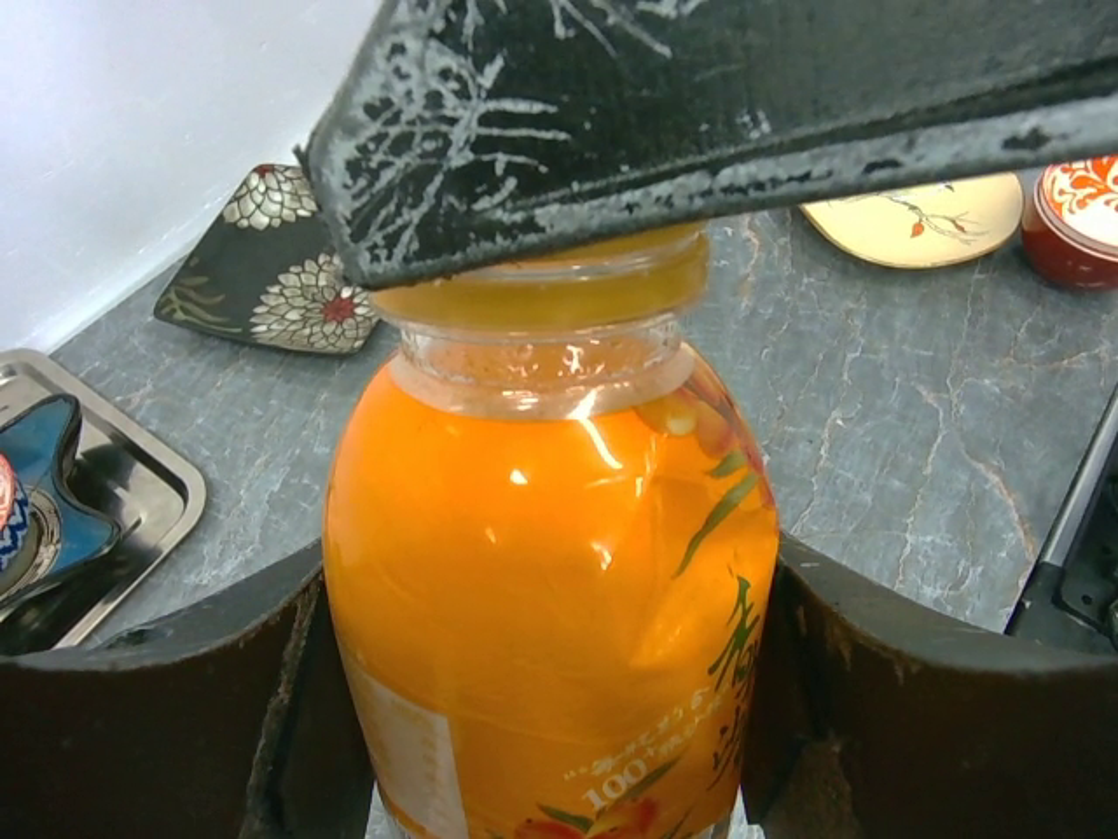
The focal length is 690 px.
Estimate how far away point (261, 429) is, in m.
0.520
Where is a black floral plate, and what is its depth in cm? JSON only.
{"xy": [262, 280], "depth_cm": 58.4}
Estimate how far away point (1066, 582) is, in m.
0.429
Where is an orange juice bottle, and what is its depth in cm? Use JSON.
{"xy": [552, 514], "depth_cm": 7.1}
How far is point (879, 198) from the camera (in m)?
0.604
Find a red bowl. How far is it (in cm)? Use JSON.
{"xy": [1069, 226], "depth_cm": 50.4}
